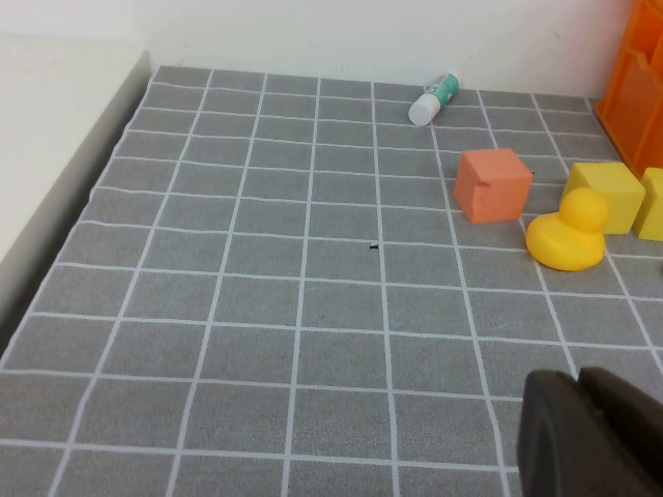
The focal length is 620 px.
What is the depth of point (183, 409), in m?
0.33
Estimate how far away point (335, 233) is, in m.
0.45
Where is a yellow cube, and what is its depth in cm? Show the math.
Position in the image: (647, 227)
Edge pixels: (648, 168), (648, 239)
Apparent span = 239 − 168 = 71 px
True span ≈ 5.2 cm
Distance from the camera = focal length × true span ÷ apparent span = 620 × 5.2 ÷ 71 = 45.4 cm
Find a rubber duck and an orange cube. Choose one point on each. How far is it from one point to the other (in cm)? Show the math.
Rubber duck: pixel (565, 238), depth ≈ 42.3 cm
Orange cube: pixel (493, 180), depth ≈ 45.2 cm
Offset in the image plane ≈ 5.8 cm
Depth offset = 45.2 − 42.3 = 2.9 cm
Distance = √(offset in the image plane² + depth offset²) = √(5.8² + 2.9²) = 6.5 cm
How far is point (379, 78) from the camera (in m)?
0.63
